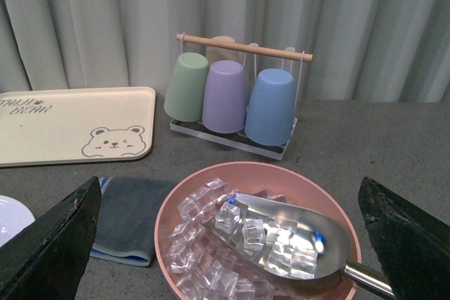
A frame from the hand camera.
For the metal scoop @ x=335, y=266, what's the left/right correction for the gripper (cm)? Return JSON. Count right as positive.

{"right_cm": 11.4}

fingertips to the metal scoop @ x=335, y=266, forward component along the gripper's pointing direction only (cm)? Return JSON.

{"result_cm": 9.7}

